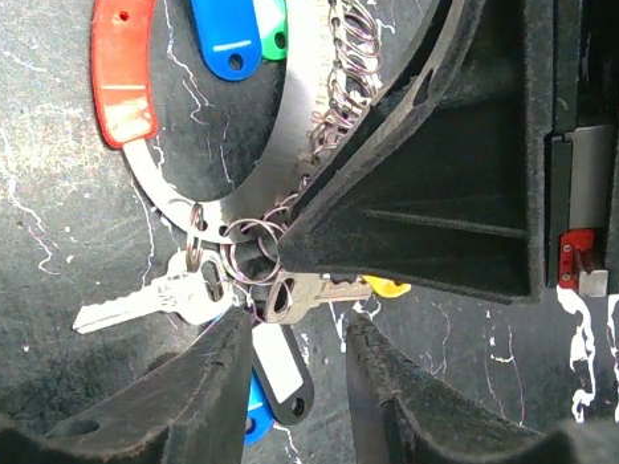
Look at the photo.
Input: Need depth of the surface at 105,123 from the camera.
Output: roughly 7.2 inches
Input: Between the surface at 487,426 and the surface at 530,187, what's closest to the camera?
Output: the surface at 487,426
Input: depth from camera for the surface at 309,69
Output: roughly 8.9 inches
